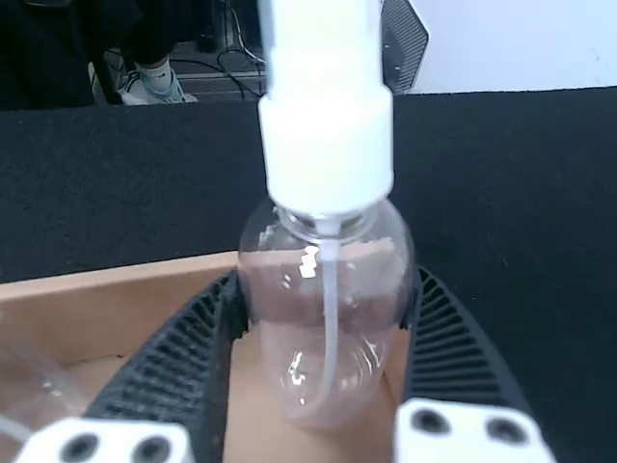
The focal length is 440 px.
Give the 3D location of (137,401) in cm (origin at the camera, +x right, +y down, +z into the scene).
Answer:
(-3.2, 3.4, 8.6)

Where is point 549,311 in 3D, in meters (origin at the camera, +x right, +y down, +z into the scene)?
(0.111, 0.038, 0.198)

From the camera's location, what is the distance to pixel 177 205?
9.32 inches

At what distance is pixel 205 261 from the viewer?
0.538 feet

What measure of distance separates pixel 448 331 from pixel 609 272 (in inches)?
6.10

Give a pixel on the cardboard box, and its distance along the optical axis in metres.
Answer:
(116, 295), 0.158 metres

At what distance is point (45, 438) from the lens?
74 millimetres

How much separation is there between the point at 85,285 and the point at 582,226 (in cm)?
23.0

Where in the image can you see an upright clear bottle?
(322, 328)

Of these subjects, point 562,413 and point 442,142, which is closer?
point 562,413

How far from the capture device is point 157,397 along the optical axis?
8.7 centimetres

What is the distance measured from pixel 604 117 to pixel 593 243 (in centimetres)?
10.0

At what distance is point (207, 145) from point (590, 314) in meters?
0.216

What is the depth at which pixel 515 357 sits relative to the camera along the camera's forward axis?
7.31 inches

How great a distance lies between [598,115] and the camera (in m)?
0.270

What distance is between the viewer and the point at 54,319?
0.159 metres

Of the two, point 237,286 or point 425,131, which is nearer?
point 237,286

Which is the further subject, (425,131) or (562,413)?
(425,131)

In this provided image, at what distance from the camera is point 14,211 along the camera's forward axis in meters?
0.226
